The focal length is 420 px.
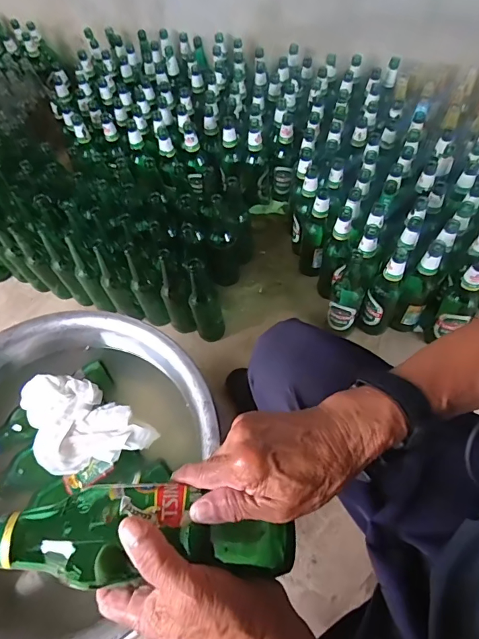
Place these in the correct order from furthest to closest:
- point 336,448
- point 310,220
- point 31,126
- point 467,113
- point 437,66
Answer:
point 31,126 → point 467,113 → point 437,66 → point 310,220 → point 336,448

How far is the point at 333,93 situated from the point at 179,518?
4.408 ft

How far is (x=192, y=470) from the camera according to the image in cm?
32.1

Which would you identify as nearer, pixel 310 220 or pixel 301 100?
pixel 310 220

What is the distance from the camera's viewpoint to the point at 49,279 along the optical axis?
1.041m

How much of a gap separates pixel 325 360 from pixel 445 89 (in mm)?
1099

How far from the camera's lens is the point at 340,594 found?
0.722 m

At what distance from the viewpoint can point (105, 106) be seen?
1.238m

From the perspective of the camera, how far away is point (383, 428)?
0.297 m

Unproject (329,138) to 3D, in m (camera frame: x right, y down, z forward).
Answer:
(0.231, -0.462, 1.060)

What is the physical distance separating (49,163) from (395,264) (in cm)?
89.2

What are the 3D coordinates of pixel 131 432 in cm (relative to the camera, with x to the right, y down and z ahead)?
(-16.3, 17.1, 62.9)

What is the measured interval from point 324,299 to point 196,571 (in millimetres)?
857

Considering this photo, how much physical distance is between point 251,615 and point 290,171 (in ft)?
3.701

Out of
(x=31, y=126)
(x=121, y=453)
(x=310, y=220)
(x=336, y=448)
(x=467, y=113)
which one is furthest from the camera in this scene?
(x=31, y=126)

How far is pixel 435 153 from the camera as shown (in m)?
1.051

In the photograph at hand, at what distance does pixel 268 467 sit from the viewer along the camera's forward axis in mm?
277

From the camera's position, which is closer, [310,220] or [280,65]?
[310,220]

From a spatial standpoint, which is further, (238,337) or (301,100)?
(301,100)

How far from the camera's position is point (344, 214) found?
87.5 centimetres

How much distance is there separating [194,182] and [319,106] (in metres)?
0.397

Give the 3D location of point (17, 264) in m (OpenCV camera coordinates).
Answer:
(-0.555, -0.139, 1.038)

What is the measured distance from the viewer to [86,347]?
2.359ft
